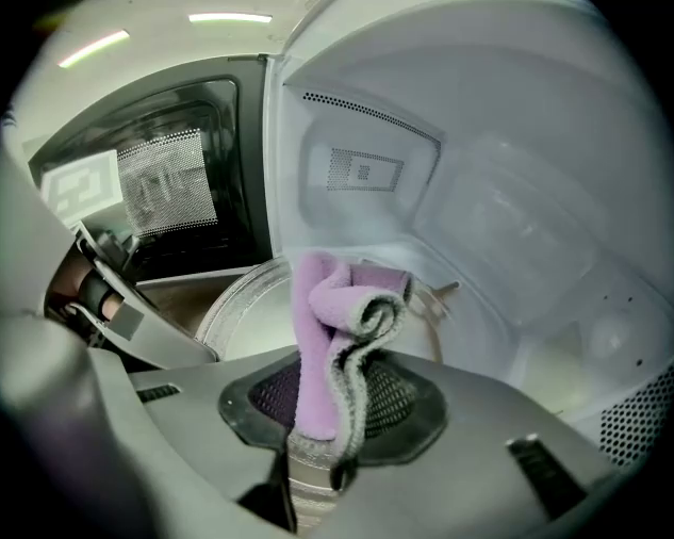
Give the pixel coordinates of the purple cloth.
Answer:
(329, 339)

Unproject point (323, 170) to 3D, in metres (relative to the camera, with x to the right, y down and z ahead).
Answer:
(-0.018, -0.123, 0.183)

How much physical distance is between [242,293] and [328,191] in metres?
0.166

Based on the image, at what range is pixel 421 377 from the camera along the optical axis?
6.2 centimetres

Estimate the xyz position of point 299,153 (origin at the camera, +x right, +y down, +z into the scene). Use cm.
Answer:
(-3.7, -11.3, 13.6)

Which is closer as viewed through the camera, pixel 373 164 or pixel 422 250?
pixel 373 164

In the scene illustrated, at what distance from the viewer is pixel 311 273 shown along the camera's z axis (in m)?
0.113

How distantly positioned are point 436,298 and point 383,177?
19.9 cm

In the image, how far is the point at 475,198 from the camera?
195 millimetres

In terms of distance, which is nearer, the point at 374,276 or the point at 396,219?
the point at 374,276

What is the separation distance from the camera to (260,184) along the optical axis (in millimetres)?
146

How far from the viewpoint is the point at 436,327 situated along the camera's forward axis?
0.157 metres

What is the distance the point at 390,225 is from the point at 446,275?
0.433ft

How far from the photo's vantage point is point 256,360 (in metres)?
0.074

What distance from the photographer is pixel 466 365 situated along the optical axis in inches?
4.97

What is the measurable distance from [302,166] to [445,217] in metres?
0.255

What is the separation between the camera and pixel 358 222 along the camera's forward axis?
256mm

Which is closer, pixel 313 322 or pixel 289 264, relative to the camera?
pixel 313 322
